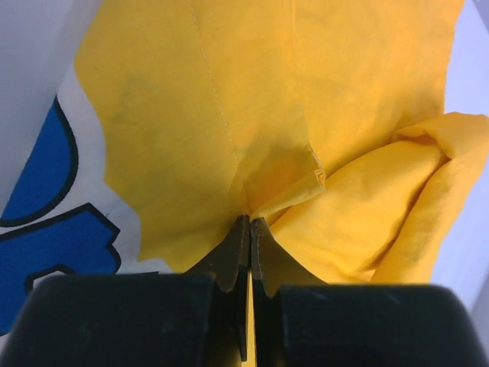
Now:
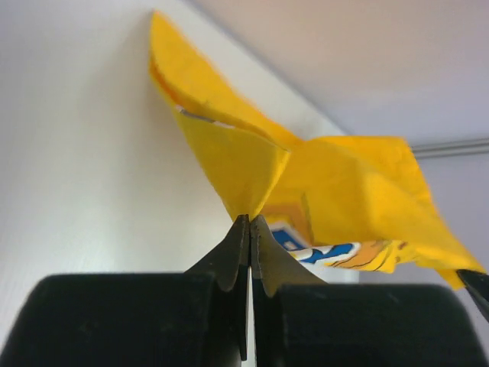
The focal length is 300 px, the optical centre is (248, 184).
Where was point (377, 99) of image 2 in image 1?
out of view
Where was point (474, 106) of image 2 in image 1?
out of view
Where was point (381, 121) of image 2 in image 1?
out of view
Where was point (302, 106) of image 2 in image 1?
out of view
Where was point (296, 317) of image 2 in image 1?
on the gripper
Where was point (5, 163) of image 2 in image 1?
out of view
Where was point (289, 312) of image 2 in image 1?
on the gripper
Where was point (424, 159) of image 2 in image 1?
out of view
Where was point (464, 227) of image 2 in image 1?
out of view
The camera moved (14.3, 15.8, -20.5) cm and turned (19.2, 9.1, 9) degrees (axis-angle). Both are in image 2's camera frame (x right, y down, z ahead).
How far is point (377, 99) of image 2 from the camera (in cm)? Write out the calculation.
Same point in image 1: out of view, so can't triangulate
Depth ≈ 61.4 cm
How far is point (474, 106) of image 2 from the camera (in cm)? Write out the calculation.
Same point in image 1: out of view, so can't triangulate
Depth ≈ 58.1 cm
